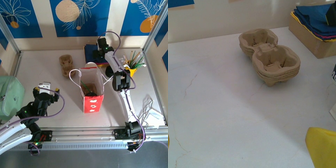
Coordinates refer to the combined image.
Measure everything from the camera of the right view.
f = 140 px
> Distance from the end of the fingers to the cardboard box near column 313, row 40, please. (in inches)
17 inches.
